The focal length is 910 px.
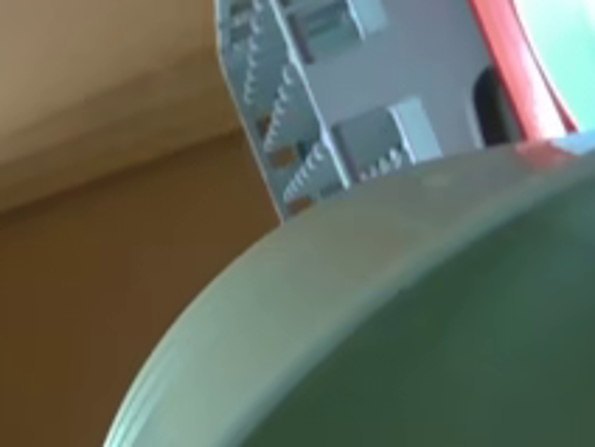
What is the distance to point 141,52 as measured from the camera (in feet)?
3.28

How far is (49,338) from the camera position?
1175 mm

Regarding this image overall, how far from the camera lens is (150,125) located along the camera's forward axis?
45.89 inches

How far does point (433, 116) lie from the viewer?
1.605 feet

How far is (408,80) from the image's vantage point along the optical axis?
19.28 inches

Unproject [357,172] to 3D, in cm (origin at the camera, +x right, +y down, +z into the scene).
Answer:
(2.8, -2.5, 48.9)

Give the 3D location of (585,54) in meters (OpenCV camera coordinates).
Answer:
(0.107, -0.064, 0.394)

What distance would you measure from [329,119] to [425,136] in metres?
0.05

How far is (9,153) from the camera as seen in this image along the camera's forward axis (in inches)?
45.05

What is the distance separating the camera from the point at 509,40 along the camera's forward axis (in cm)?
46.4

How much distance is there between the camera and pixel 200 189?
47.10 inches

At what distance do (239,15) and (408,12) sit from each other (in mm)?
341

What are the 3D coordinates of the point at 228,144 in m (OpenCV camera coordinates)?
(-0.092, -0.101, 1.206)

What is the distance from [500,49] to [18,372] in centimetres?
88.2

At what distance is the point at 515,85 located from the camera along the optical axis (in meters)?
0.47
